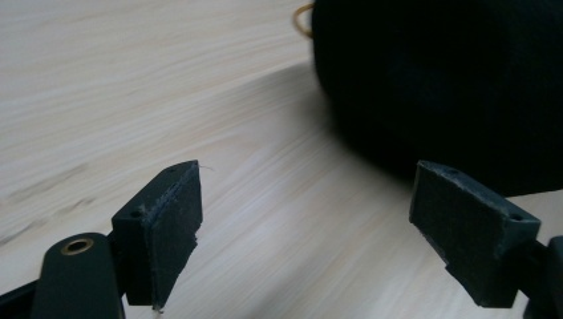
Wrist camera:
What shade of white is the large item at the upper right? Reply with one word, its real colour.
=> Black
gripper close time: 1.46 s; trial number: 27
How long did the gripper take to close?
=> The gripper took 1.46 s to close.
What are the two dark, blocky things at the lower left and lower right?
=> They are the jaws of the gripper.
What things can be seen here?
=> Wooden surface, rounded object, gripper jaws
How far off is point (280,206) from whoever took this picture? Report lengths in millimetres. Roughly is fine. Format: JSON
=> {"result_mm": 189}
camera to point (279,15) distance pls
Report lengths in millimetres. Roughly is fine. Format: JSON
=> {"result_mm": 404}
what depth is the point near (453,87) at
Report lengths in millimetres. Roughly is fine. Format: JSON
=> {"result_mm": 156}
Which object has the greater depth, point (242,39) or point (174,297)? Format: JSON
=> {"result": "point (242,39)"}
